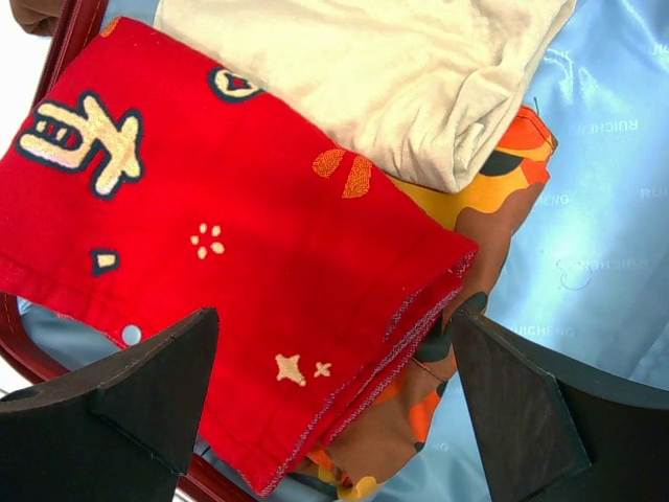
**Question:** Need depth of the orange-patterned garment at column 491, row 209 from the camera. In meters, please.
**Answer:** 0.239m

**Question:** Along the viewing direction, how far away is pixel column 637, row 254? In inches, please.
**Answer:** 10.6in

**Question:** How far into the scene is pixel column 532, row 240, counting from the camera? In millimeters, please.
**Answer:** 288mm

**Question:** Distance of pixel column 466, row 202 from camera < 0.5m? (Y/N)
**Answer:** Y

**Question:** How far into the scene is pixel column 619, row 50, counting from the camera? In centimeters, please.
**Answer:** 26.2cm

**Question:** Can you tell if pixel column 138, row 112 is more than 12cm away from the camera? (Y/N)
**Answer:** Y

